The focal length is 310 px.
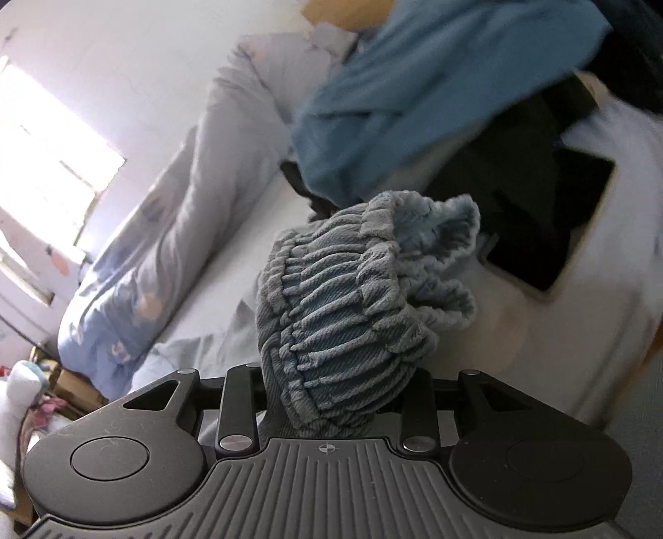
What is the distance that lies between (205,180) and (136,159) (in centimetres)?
66.6

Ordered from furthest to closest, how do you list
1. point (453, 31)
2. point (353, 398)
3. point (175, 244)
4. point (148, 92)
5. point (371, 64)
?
point (148, 92) → point (175, 244) → point (371, 64) → point (453, 31) → point (353, 398)

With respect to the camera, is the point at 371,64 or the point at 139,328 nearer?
the point at 371,64

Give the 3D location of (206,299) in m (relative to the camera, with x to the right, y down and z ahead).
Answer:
(-0.267, 0.046, 0.656)

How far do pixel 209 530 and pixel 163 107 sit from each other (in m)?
1.406

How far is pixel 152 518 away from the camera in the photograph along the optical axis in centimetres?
3.2

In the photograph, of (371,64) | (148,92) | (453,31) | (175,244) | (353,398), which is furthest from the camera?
(148,92)

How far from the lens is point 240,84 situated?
0.744 metres

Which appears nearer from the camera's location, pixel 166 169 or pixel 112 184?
pixel 166 169

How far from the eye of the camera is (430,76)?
0.169 meters

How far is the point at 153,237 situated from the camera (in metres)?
0.862

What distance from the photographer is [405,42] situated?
0.592 ft

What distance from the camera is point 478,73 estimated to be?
15.9cm

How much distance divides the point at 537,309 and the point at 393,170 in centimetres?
13.6

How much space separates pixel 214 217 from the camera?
758 millimetres

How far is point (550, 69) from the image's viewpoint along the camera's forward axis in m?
0.141

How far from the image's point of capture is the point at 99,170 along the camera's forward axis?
3.605 ft

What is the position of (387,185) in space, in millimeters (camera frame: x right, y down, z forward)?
(40, -61, 196)

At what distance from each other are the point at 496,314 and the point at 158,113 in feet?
4.492

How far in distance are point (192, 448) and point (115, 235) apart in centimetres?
109.2

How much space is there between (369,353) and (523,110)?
211 millimetres

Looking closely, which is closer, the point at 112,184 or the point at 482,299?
the point at 482,299

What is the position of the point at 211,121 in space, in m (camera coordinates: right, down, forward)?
(-0.315, -0.428, 0.737)
